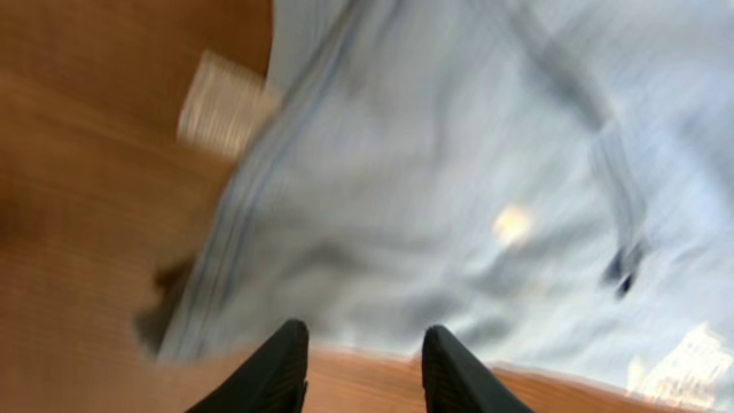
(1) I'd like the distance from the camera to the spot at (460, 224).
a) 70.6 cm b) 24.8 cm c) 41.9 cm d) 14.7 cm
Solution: d)
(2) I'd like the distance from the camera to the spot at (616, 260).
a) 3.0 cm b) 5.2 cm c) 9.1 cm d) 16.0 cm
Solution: d)
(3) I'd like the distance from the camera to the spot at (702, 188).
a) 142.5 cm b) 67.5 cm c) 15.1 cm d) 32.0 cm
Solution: c)
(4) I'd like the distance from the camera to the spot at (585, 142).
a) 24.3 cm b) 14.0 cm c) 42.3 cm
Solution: b)
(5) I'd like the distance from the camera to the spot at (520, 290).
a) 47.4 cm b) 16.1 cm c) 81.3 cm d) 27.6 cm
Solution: b)
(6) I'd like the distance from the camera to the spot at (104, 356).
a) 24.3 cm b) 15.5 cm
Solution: b)
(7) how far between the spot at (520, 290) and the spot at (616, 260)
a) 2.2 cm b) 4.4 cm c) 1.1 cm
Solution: b)
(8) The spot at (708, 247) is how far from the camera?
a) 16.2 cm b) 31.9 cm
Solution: a)
